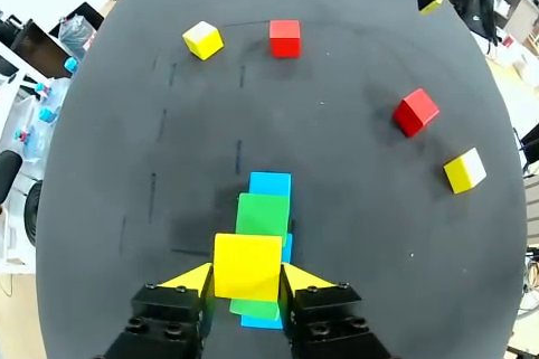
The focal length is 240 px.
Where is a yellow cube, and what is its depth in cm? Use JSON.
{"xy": [204, 40], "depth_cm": 22.2}
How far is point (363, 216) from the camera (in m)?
0.178
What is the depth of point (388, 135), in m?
0.190
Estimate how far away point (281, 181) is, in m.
0.167
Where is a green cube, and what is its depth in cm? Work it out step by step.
Pixel: (263, 214)
Edge pixels: (237, 215), (288, 220)
Apparent size = sqrt((288 - 237)^2 + (220 - 215)^2) = 51 px
Real size: about 3.0 cm
Distance from the camera = focal length * real size / apparent size = 240 * 3.0 / 51 = 14.1 cm
